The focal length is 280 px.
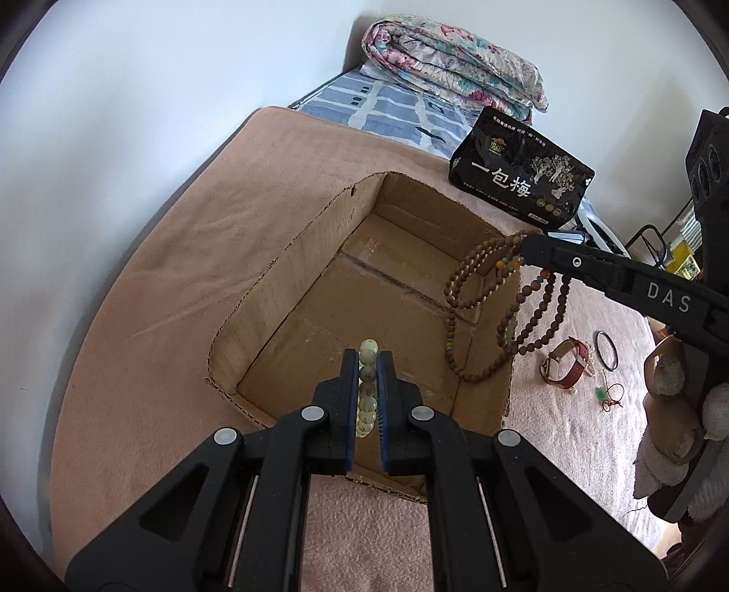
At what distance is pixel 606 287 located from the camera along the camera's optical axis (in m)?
0.100

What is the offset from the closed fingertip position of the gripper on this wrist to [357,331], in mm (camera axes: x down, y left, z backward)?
(2, 6, -98)

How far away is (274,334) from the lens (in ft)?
0.675

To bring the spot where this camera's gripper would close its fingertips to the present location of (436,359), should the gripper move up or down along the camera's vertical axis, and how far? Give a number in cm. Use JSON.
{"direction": "down", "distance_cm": 2.7}

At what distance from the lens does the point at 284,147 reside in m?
0.362

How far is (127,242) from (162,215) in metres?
0.065

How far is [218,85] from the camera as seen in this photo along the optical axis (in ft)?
0.849

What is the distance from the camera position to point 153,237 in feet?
0.732

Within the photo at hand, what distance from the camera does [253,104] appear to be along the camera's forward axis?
14.68 inches

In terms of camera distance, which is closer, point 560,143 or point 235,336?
point 235,336

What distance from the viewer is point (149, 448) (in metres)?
0.132

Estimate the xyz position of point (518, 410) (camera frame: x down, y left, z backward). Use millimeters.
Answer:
(120, -149, -225)

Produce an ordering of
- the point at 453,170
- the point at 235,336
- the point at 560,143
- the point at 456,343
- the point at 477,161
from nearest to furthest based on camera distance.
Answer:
the point at 235,336 < the point at 456,343 < the point at 477,161 < the point at 453,170 < the point at 560,143

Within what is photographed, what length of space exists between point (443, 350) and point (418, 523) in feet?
0.492

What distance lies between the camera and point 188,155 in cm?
27.4

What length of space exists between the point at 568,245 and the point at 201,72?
15.37 inches

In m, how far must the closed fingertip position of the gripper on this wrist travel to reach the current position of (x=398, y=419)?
0.053

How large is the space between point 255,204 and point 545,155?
0.425m

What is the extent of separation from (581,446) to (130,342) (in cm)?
46.4

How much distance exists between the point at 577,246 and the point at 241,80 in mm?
452

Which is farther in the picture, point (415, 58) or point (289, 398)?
point (415, 58)

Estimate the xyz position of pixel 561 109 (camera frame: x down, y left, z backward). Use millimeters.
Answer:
(-1012, -1116, -1066)

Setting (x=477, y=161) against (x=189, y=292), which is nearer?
(x=189, y=292)

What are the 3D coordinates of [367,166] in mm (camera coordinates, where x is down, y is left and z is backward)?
(-176, -2, -385)

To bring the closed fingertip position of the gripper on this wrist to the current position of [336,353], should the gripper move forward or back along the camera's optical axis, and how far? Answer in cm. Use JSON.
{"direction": "forward", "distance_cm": 8.0}

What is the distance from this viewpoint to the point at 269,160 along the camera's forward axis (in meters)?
0.338

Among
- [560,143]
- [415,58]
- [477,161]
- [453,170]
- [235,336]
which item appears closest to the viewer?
[235,336]
